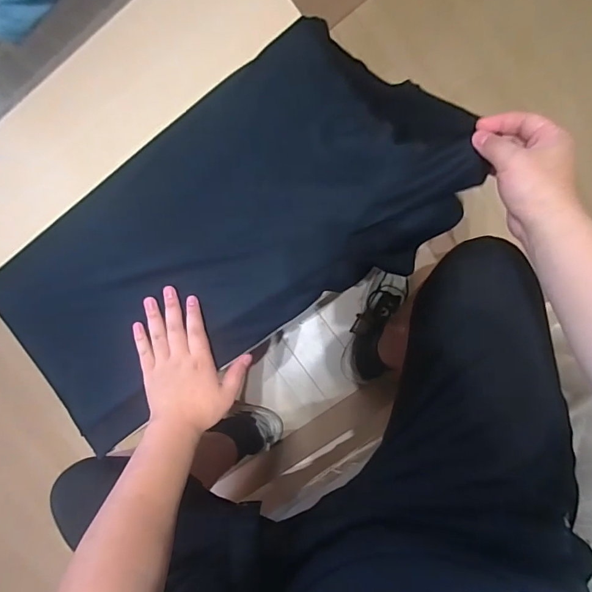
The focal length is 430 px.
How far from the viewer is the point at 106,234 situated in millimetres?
514

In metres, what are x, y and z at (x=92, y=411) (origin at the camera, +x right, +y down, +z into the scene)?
(-0.254, 0.145, 0.503)

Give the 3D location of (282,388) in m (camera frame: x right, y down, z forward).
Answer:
(-0.035, 0.227, 0.997)

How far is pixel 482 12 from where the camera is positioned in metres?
1.059

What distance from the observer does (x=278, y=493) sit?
0.711 meters

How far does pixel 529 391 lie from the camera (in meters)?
0.434

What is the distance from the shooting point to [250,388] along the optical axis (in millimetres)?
988

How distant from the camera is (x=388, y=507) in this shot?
1.411ft

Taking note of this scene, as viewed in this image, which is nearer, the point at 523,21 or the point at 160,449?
the point at 160,449

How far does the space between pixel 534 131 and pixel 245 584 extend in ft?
1.774

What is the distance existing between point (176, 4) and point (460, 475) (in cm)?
61.5

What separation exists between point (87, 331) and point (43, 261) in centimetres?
10.0

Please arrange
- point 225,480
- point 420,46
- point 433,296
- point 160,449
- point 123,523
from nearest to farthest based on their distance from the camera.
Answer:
1. point 123,523
2. point 160,449
3. point 433,296
4. point 225,480
5. point 420,46

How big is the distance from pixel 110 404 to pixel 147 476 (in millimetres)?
147

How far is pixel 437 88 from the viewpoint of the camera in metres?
1.033

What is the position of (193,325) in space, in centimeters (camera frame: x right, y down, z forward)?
(-12.1, 3.8, 49.6)

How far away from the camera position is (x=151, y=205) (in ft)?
1.685

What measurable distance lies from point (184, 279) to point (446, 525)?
387 mm

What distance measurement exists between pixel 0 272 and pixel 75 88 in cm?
23.7

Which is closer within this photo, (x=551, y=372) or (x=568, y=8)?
(x=551, y=372)

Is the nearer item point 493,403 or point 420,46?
point 493,403

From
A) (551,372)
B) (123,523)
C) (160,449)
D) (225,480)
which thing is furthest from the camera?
(225,480)

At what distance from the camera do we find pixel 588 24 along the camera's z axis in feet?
3.499
